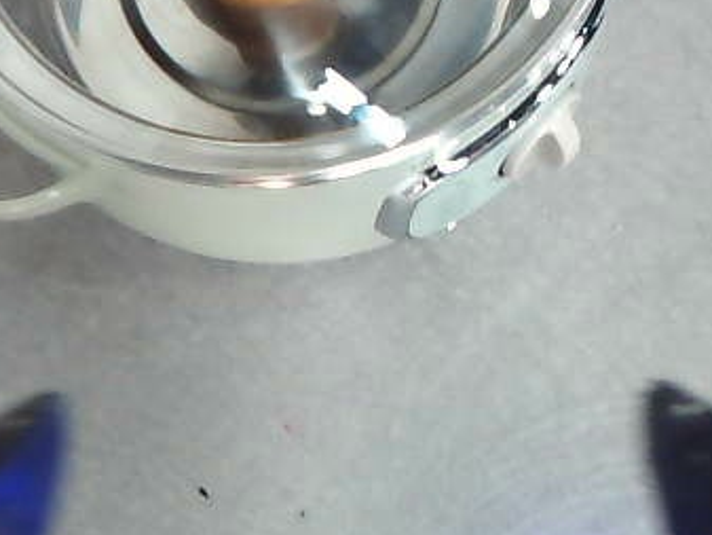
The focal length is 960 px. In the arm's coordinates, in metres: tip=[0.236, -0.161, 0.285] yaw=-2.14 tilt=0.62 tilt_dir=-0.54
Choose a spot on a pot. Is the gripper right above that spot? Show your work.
Pot: pixel (275, 210)
Spot straight below the gripper: (372, 460)
Gap right in the picture: about -0.029 m
Gap up in the picture: about 0.077 m
Picture right, in the arm's axes = (cos(yaw), sin(yaw)) = (cos(-2.14), sin(-2.14)) = (-0.539, -0.842)
Picture up, in the arm's axes = (-sin(yaw), cos(yaw)) = (0.842, -0.539)
Move = gap right * picture right + gap up * picture up = -0.029 * (-0.539, -0.842) + 0.077 * (0.842, -0.539) = (0.080, -0.017) m
New position = tip + move = (0.236, -0.161) + (0.080, -0.017) = (0.316, -0.178) m
Distance to move = sqrt(0.080^2 + (-0.017)^2) = 0.082 m
Lined up (within 0.02 m)? 0.082 >= 0.02, so no
